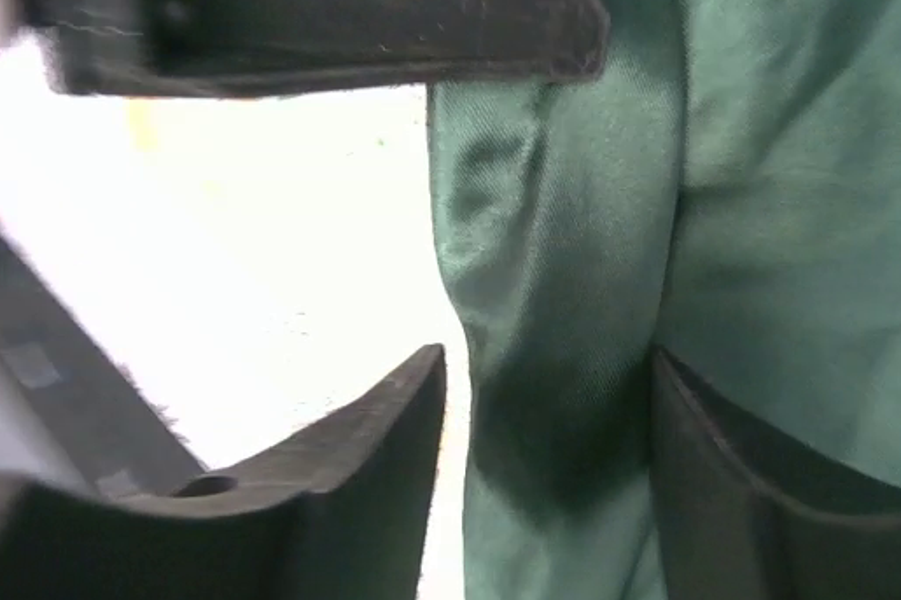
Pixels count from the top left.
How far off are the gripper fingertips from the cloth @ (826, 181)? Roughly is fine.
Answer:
Close to 7 centimetres.
